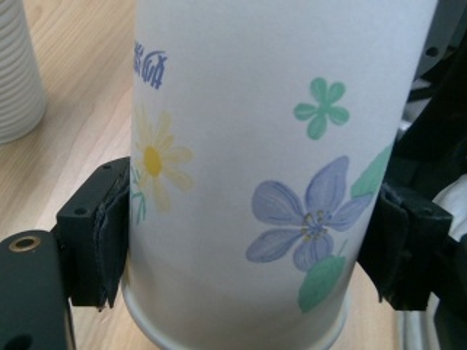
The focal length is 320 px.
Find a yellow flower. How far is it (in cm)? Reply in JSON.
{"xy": [158, 159], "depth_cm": 6.4}
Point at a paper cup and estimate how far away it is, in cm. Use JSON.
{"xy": [272, 79], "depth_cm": 5.1}
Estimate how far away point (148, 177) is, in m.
0.068
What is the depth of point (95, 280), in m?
0.072
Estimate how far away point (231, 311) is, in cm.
6.9
